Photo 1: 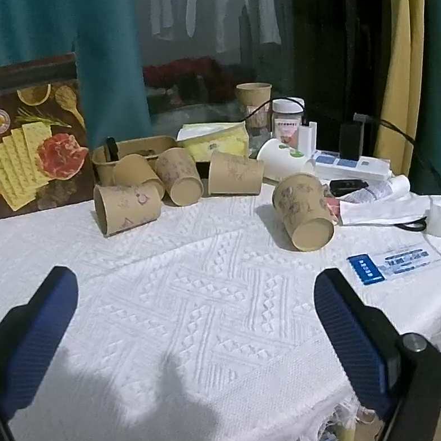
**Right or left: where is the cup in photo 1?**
Right

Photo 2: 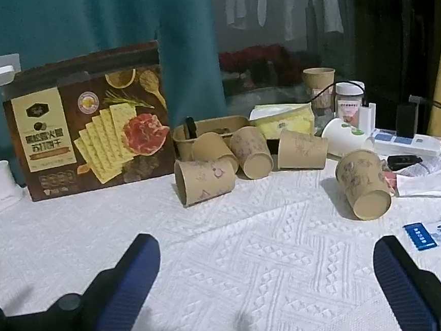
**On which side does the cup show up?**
Right

